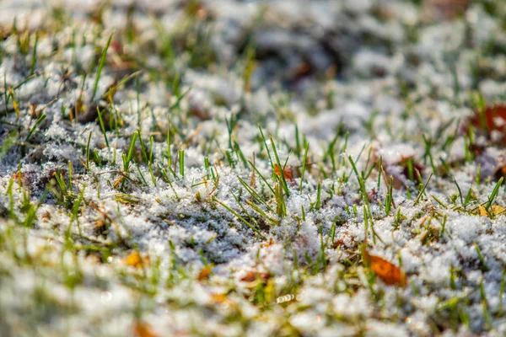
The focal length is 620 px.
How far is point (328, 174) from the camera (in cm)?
41.2
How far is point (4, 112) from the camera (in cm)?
39.3
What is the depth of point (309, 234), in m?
0.34
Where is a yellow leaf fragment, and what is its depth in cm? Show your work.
Pixel: (385, 270)
Edge pixels: (364, 254), (406, 284)
Span in pixels = √((406 - 364)² + (284 - 254)²) = 52 px
True span ≈ 2.6 cm
Depth = focal length × true span / span in pixels = 620 × 2.6 / 52 = 31.0 cm
